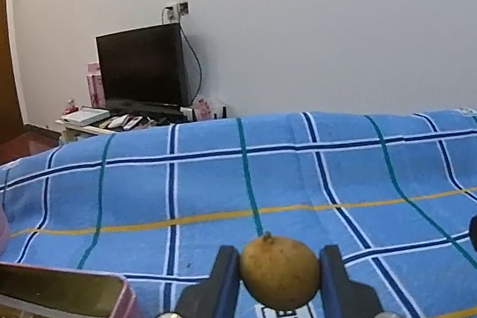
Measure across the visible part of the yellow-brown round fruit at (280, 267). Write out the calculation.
Actual size ≈ 2.5 cm
Endpoints: (268, 307), (289, 238)
Size in pixels = √((289 - 268)² + (307 - 238)²) = 72 px
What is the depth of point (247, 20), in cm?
155.0
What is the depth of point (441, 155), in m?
0.385
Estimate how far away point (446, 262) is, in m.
0.246
